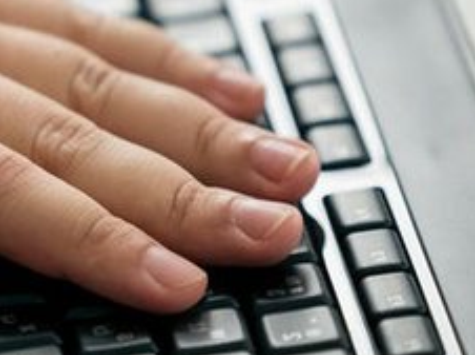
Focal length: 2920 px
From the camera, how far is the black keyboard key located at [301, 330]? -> 59.4 centimeters
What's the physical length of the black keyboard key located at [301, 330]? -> 1.5 centimeters
